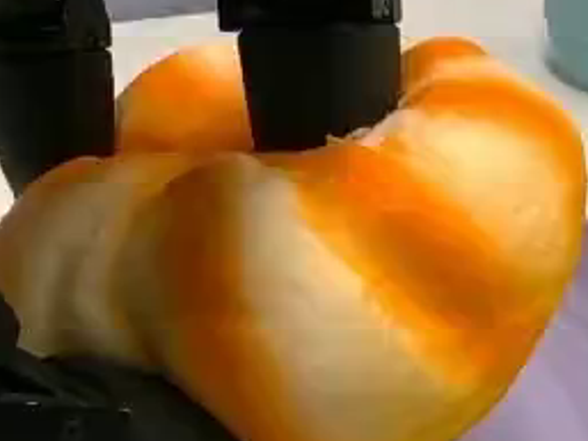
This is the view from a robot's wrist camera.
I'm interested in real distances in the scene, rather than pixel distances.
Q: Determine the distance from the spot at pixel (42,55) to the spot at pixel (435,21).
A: 32.5 centimetres.
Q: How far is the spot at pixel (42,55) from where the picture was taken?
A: 14.7 centimetres.
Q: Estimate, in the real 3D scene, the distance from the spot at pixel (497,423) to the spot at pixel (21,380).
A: 15.7 centimetres.
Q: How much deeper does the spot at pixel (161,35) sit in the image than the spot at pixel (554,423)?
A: 22.7 centimetres.
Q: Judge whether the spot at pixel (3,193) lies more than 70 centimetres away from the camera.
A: Nope.
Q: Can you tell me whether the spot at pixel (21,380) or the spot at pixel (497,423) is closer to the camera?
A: The spot at pixel (21,380).
